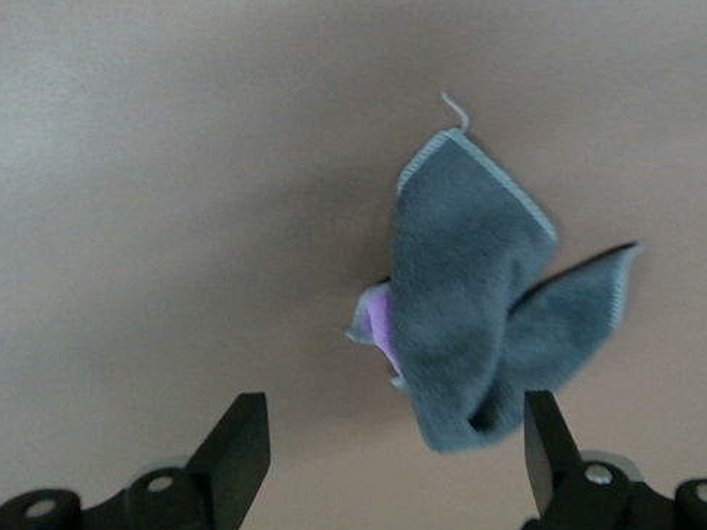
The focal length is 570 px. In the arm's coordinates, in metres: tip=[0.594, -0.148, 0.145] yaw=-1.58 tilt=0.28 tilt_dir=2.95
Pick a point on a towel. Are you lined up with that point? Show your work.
Towel: at (471, 335)
Going straight down, the gripper lands at: (425, 203)
Offset right in the picture ≈ 0.026 m
Offset up in the picture ≈ -0.070 m
Picture right, in the arm's axes = (cos(yaw), sin(yaw)) = (cos(-1.58), sin(-1.58)) = (-0.009, -1.000)
Picture up, in the arm's axes = (-sin(yaw), cos(yaw)) = (1.000, -0.009)
Move = offset right * picture right + offset up * picture up = 0.026 * (-0.009, -1.000) + (-0.070) * (1.000, -0.009) = (-0.070, -0.025) m
New position = tip + move = (0.594, -0.148) + (-0.070, -0.025) = (0.524, -0.173) m
Distance to move = sqrt((-0.070)^2 + (-0.025)^2) = 0.074 m
Lined up (within 0.02 m)? 0.074 >= 0.02, so no
